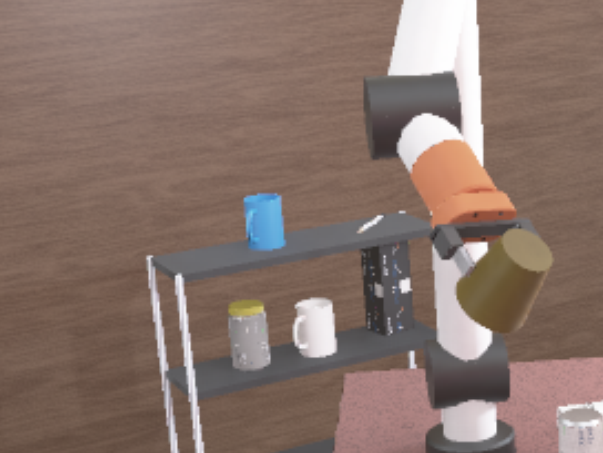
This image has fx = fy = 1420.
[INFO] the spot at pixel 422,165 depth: 1.5 meters.
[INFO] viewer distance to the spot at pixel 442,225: 1.4 meters.
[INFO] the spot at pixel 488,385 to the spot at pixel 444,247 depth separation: 0.3 meters.
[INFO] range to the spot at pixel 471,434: 1.8 meters.
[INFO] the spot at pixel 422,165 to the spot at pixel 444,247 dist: 0.1 meters.
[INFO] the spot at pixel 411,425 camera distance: 2.0 meters.
